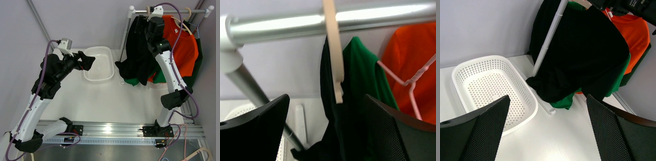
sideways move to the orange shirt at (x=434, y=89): 9 inches right
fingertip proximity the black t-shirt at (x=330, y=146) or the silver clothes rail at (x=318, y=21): the silver clothes rail
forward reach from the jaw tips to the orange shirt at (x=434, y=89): 4 inches
